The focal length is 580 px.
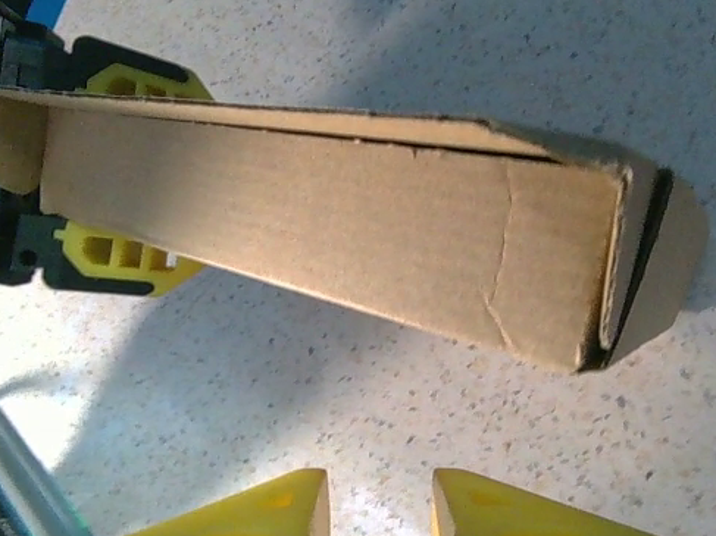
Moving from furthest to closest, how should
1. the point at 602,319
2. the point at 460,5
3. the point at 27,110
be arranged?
the point at 460,5
the point at 27,110
the point at 602,319

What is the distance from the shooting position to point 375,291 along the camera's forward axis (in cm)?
13.1

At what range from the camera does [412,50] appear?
310 mm

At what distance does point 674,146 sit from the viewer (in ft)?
0.774

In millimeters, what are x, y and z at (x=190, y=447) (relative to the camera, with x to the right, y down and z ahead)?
(-101, 108, 344)

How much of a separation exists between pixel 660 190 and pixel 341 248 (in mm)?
68

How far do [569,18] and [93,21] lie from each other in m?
0.381

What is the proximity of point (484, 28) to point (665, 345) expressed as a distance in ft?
0.574

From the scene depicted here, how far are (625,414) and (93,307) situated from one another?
0.350 m

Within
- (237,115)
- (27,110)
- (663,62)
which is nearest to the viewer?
(237,115)

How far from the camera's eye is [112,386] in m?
0.388

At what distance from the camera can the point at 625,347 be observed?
120mm

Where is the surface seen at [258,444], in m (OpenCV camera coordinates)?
(-0.056, 0.098, 0.319)

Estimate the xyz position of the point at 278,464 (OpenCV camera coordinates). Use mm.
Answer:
(-43, 107, 310)

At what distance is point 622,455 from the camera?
22.7 centimetres

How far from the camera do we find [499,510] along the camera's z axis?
0.073 m

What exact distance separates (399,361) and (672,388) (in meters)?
0.121

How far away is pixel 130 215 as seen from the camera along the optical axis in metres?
0.182

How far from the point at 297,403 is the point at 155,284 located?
0.389ft

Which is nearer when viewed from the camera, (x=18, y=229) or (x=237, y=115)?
(x=237, y=115)

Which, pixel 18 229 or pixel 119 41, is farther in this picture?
pixel 119 41

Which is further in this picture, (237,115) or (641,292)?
(237,115)

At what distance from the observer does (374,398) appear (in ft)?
0.943
